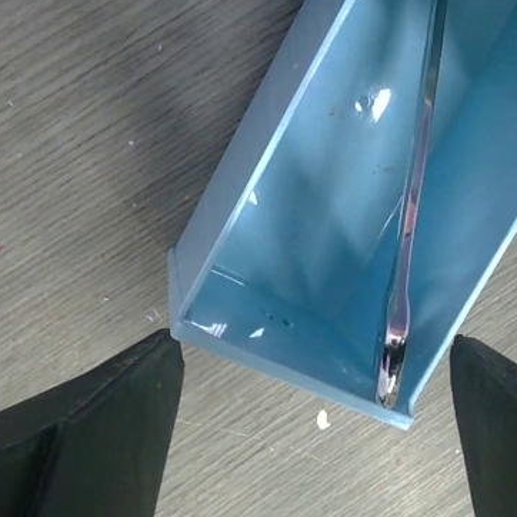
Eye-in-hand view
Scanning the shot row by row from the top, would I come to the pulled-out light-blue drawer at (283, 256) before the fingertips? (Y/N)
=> Y
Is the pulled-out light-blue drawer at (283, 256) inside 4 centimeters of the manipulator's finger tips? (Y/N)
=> N
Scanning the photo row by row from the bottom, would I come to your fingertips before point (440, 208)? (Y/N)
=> Y
